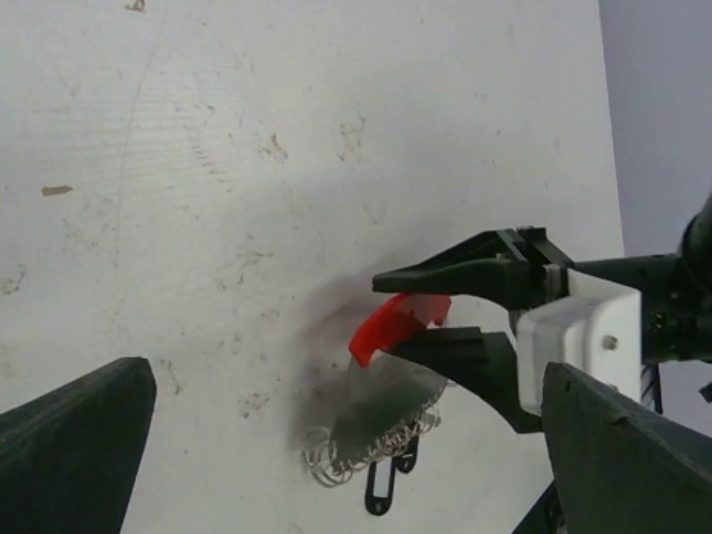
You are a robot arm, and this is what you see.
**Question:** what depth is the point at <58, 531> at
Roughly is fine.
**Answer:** 10 cm

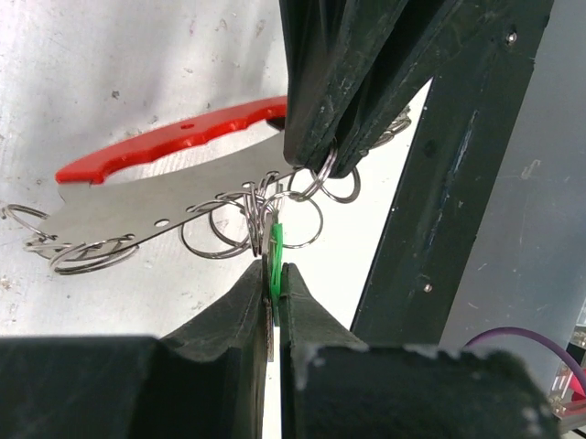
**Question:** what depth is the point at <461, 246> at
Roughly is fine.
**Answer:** 40 cm

